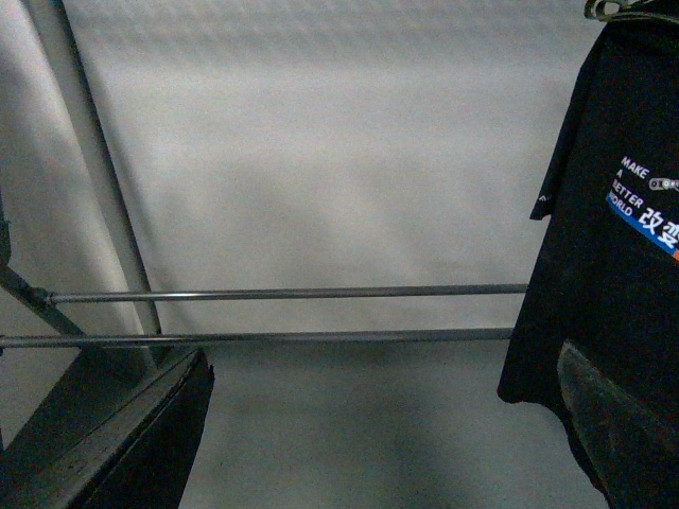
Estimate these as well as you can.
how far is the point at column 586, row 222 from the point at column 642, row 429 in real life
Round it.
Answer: Approx. 0.69 meters.
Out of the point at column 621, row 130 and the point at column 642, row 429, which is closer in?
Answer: The point at column 642, row 429.
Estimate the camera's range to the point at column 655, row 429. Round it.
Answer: Approx. 0.07 meters.
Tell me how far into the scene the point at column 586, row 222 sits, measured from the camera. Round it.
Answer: Approx. 0.67 meters.
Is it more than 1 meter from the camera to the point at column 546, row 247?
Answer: No.
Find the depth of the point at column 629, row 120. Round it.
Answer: Approx. 0.59 meters.
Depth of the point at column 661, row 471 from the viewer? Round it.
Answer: Approx. 0.07 meters.
